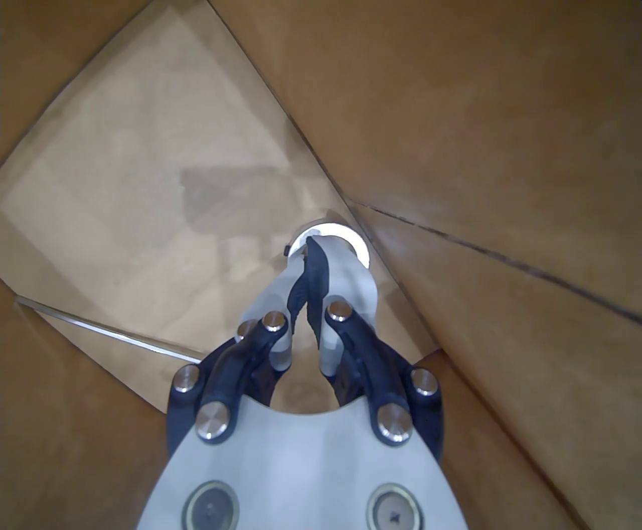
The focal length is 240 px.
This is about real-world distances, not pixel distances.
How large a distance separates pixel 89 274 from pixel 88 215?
0.040 metres

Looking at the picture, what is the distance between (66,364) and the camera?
15.3 centimetres

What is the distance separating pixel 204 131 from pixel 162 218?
0.057 metres

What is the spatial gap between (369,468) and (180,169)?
0.510 feet

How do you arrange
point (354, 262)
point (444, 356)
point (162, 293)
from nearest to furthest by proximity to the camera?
point (354, 262) → point (162, 293) → point (444, 356)

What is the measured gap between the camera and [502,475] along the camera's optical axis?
11.5cm

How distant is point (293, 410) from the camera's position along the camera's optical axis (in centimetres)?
20.2

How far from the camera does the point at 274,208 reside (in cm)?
14.8

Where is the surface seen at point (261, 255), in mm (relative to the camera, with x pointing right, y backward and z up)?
(-35, -156, -1)

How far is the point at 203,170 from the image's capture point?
0.137 m

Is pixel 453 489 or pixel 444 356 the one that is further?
pixel 444 356

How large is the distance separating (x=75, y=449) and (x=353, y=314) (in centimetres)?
19.4

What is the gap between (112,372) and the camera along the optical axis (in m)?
0.172

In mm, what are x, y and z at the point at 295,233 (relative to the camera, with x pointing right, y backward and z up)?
(-13, -154, 13)

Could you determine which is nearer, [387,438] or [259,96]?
[387,438]

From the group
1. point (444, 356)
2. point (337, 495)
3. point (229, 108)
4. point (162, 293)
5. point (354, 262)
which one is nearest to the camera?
point (337, 495)

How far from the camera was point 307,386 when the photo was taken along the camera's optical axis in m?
0.195

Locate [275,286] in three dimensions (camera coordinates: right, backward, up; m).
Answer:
(-0.017, -0.104, -0.014)

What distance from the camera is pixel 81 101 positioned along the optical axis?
4.65 inches

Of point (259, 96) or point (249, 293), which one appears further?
point (249, 293)

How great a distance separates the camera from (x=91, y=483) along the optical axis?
124 mm

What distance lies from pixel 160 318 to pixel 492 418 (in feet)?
0.745

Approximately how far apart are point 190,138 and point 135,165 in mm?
35
